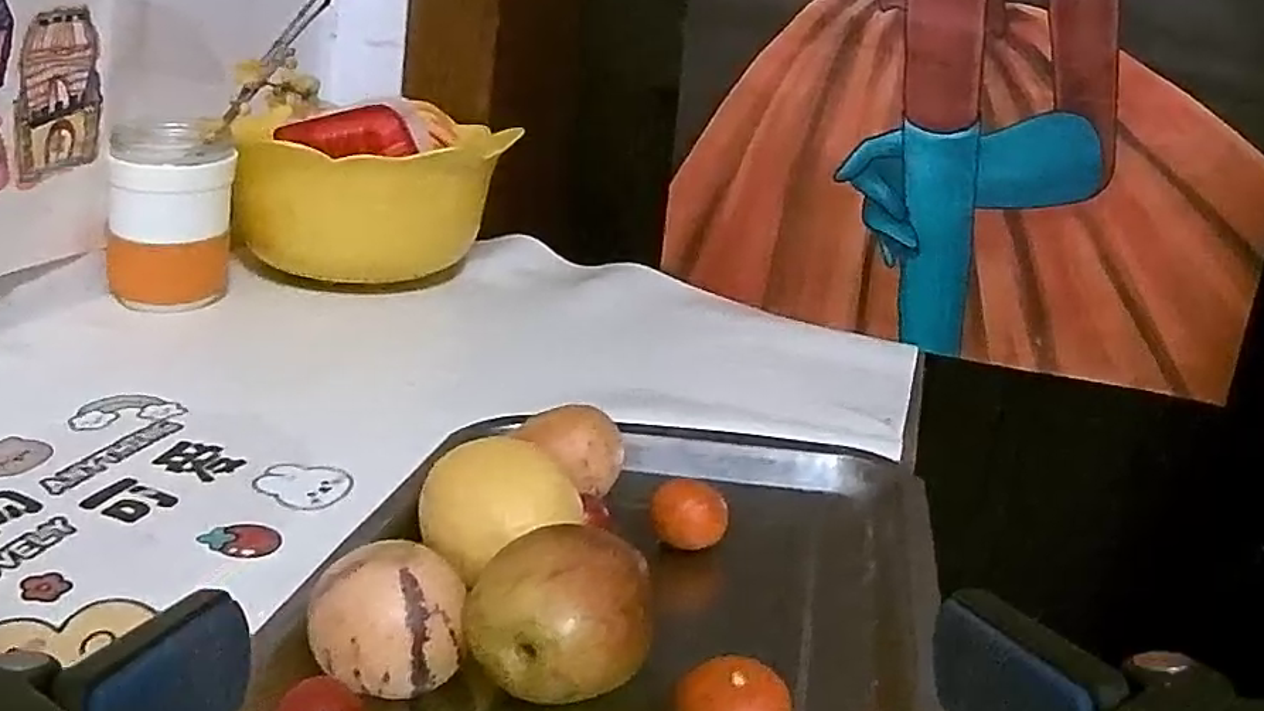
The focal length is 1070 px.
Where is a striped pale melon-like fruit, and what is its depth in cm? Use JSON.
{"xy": [387, 616], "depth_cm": 28.3}
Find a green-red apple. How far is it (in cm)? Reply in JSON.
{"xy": [559, 612], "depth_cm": 27.5}
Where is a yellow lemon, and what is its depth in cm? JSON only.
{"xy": [498, 502], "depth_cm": 33.7}
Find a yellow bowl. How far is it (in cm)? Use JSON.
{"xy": [364, 206], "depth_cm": 64.2}
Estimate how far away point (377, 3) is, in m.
0.819
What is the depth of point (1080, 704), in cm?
8.8
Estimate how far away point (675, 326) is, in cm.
69.2
